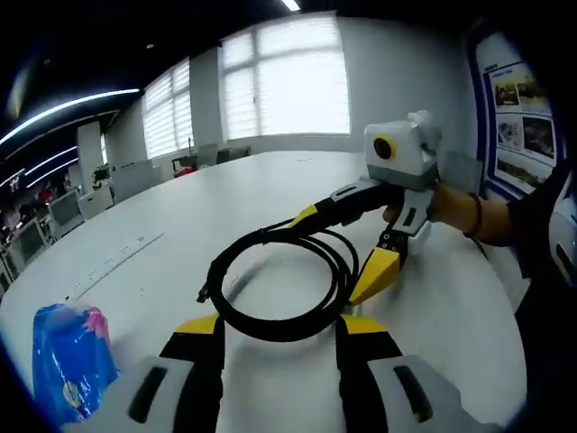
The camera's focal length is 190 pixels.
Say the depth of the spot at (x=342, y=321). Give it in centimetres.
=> I'd say 10.3 cm.
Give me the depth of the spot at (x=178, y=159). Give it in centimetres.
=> I'd estimate 241.1 cm.
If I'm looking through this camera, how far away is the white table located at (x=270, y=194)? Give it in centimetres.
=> Its depth is about 47.5 cm.
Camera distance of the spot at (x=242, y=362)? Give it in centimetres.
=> The camera is 11.8 cm from the spot at (x=242, y=362).
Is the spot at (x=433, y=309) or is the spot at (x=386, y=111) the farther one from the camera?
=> The spot at (x=386, y=111) is farther.
